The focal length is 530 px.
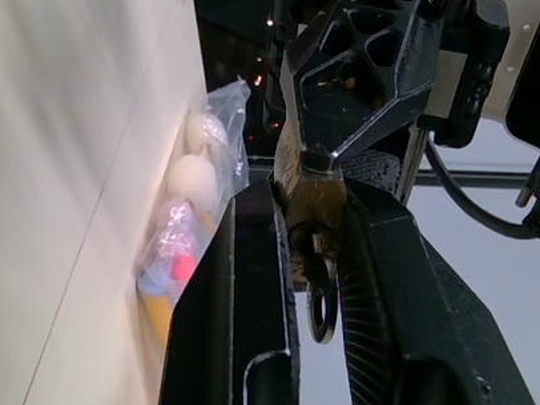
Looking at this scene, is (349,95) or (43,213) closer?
(349,95)

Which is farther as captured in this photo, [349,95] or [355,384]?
[349,95]

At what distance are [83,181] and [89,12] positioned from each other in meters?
0.105

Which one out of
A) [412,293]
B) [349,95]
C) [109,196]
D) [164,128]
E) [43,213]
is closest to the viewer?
[412,293]

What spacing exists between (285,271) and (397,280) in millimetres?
14

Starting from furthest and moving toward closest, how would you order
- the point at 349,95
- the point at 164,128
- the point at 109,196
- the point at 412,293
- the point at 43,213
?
the point at 164,128 > the point at 109,196 > the point at 43,213 > the point at 349,95 > the point at 412,293

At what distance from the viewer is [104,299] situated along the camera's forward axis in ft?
1.195

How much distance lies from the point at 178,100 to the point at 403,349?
1.836 feet

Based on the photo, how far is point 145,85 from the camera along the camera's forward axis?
43.9cm

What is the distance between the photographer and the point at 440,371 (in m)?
0.063

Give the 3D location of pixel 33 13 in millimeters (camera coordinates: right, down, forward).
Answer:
(-114, -91, 237)

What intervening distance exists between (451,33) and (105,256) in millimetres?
290

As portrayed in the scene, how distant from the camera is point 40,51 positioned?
24.6 centimetres

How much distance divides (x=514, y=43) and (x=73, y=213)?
0.246 metres

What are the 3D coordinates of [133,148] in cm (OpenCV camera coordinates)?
(-10.9, -4.3, 41.0)

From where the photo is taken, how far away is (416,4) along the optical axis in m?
0.122

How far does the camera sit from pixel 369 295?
70mm

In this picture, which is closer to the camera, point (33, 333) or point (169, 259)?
point (33, 333)

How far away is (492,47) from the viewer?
5.10 inches

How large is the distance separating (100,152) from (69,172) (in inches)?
1.95

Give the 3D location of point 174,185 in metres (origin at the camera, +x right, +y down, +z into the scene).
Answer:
(-0.091, -0.016, 0.492)

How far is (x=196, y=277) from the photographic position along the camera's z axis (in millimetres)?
72

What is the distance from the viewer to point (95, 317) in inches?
13.74
